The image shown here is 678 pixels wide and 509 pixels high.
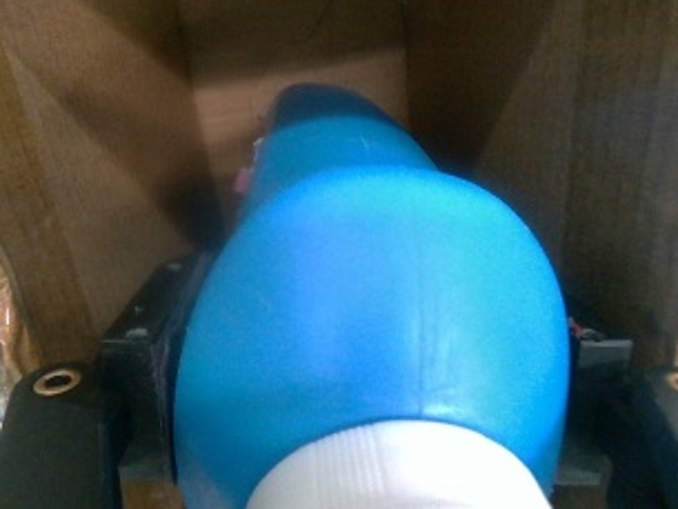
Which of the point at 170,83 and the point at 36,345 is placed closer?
the point at 36,345

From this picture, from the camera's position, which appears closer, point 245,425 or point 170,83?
point 245,425

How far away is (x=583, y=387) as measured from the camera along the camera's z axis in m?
0.075

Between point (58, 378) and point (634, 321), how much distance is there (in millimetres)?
80

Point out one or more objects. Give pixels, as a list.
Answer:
- white band (401,478)

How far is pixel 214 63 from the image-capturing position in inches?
7.87

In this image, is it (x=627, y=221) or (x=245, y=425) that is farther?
(x=627, y=221)

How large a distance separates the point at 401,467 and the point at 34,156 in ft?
0.246

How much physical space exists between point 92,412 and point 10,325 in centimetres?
2.2

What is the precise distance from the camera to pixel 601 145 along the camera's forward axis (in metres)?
0.086

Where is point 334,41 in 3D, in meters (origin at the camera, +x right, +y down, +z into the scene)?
(-0.002, -0.089, 0.202)

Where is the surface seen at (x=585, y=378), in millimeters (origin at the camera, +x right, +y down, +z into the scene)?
(36, 18, 75)

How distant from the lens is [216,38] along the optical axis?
0.196 meters

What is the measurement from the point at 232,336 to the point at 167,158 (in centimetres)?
11.0

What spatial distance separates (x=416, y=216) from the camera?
6.5 cm

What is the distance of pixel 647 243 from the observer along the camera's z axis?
7.8 centimetres

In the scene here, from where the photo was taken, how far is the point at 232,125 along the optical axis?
21.2 cm

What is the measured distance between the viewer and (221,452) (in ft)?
0.203
